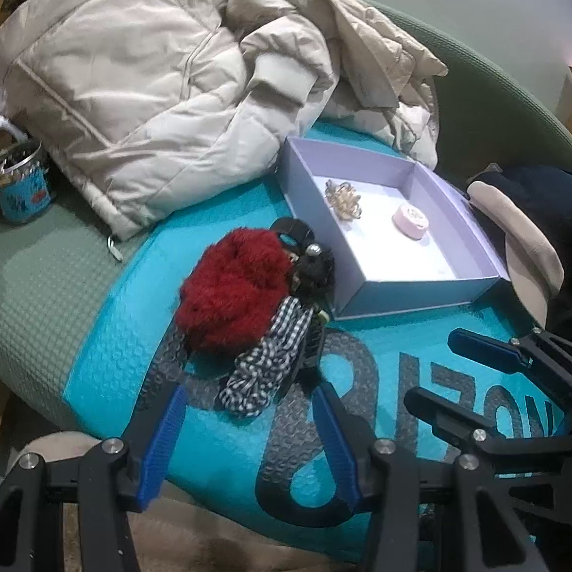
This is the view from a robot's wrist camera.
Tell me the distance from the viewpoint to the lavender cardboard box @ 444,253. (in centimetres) 35.2cm
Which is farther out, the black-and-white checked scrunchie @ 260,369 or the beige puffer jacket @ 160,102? the beige puffer jacket
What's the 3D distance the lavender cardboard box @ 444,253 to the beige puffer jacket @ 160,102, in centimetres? 41.0cm
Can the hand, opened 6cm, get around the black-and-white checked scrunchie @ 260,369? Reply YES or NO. YES
